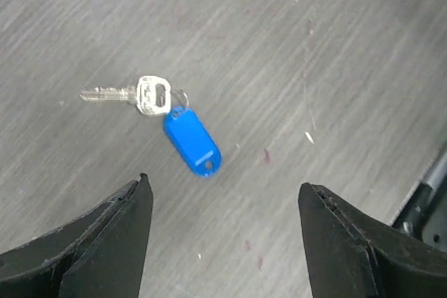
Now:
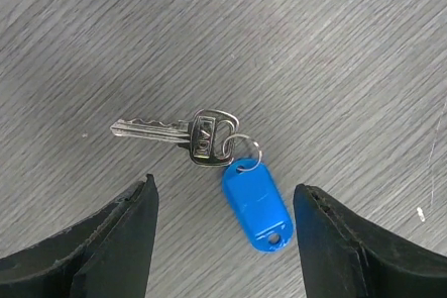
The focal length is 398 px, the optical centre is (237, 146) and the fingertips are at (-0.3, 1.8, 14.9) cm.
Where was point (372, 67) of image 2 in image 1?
[252, 39]
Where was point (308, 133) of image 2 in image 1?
[218, 86]
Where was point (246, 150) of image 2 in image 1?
[178, 102]
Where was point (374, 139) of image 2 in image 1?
[265, 87]
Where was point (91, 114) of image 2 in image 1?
[65, 86]
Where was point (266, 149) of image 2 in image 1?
[192, 99]
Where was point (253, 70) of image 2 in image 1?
[174, 47]
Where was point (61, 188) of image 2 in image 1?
[47, 143]
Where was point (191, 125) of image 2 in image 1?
[136, 88]
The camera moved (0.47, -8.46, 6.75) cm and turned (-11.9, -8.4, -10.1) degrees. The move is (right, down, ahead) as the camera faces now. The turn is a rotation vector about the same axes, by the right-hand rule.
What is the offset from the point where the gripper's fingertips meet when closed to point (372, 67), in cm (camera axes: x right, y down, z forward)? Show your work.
In image 1: (252, 39)
Lens distortion: small
Corrected for the turn = (252, 39) rotated by (11.9, 8.4, 10.1) degrees = (343, -49)
Parallax in y = -49 − 67 = -116 px
Pixels from centre = -49 − 146 = -195 px
Depth = (focal length × move down − pixels from centre × move ahead) / parallax = (398 × (-8.46) − (-195) × 6.75) / (-116) = (-3367.08 − (-1316.25)) / (-116) = -2050.83 / (-116) = 17.7 cm
Right of the camera = (x − centre x) × depth / focal length = (372 − 237) × 17.7 / 398 = 6.0 cm
Down from the camera = (y − centre y) × depth / focal length = (67 − 146) × 17.7 / 398 = -3.5 cm
From the fingertips = (right, down, depth) − fingertips = (6.0, -3.5, 17.7) − (-0.3, 1.8, 14.9) = (6.3, -5.3, 2.8) cm
If I closed now, would that point be between the fingertips? no
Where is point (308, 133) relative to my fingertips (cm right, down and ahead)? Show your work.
In image 1: (218, 86)
Lens distortion: small
Corrected for the turn = (218, 86) rotated by (11.9, 8.4, 10.1) degrees = (296, 0)
Parallax in y = 0 − 133 = -133 px
Pixels from centre = 0 − 146 = -146 px
Depth = (focal length × move down − pixels from centre × move ahead) / parallax = (398 × (-8.46) − (-146) × 6.75) / (-133) = (-3367.08 − (-985.5)) / (-133) = -2381.58 / (-133) = 17.9 cm
Right of the camera = (x − centre x) × depth / focal length = (308 − 237) × 17.9 / 398 = 3.2 cm
Down from the camera = (y − centre y) × depth / focal length = (133 − 146) × 17.9 / 398 = -0.6 cm
From the fingertips = (right, down, depth) − fingertips = (3.2, -0.6, 17.9) − (-0.3, 1.8, 14.9) = (3.5, -2.4, 3.0) cm
If I closed now, would that point be between the fingertips? no
